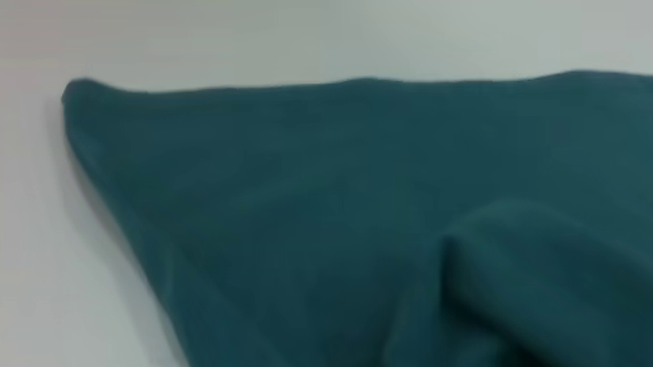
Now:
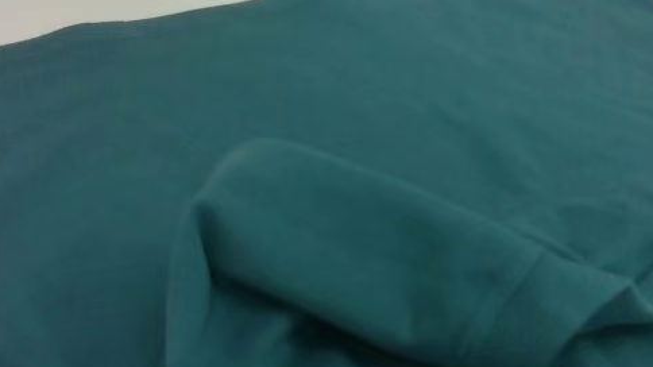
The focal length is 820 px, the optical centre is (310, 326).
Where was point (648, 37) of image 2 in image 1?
out of view
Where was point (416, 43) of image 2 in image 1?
out of view
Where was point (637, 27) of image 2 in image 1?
out of view
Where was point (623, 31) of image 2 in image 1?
out of view
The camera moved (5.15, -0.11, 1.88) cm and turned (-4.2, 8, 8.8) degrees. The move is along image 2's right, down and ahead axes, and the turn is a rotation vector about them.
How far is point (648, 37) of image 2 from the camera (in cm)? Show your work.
In image 1: out of view, so can't triangulate
Estimated depth ≈ 48.8 cm
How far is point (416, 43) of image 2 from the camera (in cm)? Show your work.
In image 1: out of view, so can't triangulate
Estimated depth ≈ 45.7 cm
